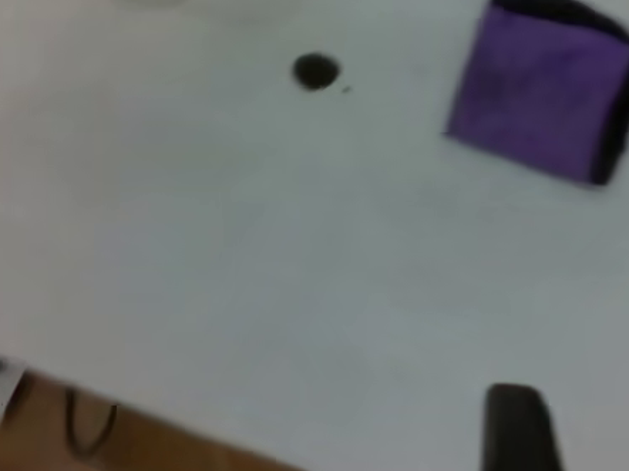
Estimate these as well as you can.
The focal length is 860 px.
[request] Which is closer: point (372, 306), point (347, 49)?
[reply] point (372, 306)
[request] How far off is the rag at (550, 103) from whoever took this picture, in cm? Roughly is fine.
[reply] 55 centimetres
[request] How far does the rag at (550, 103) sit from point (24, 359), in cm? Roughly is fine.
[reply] 36 centimetres
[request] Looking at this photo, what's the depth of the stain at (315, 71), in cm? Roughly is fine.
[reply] 59 centimetres
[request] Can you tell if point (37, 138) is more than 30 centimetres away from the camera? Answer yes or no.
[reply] yes
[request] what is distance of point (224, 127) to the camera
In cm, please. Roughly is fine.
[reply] 58 centimetres
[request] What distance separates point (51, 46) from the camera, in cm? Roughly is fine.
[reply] 63 centimetres
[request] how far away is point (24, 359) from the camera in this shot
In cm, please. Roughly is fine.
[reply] 53 centimetres
